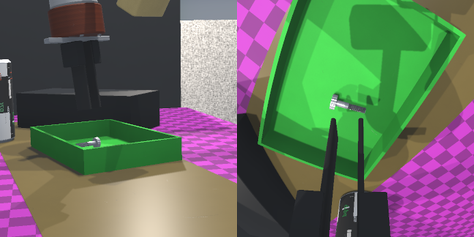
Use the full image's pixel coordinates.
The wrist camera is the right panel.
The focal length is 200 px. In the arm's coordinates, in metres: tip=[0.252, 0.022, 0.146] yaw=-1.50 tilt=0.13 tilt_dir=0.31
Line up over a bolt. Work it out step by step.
Bolt: at (345, 105)
Going straight down, the gripper lands at: (352, 93)
Offset right in the image ≈ -0.006 m
Offset up in the image ≈ -0.007 m
Image right, in the arm's axes = (cos(yaw), sin(yaw)) = (cos(-1.50), sin(-1.50)) = (0.071, -0.997)
Image up, in the arm's axes = (-sin(yaw), cos(yaw)) = (0.997, 0.071)
Move = offset right × image right + offset up × image up = -0.006 × (0.071, -0.997) + (-0.007) × (0.997, 0.071) = (-0.007, 0.005) m
Target = tip + move = (0.252, 0.022) + (-0.007, 0.005) = (0.245, 0.027) m
Length of the move = √((-0.007)² + 0.005²) = 0.009 m
Lined up before moving (within 0.02 m)? 0.009 < 0.02, so yes
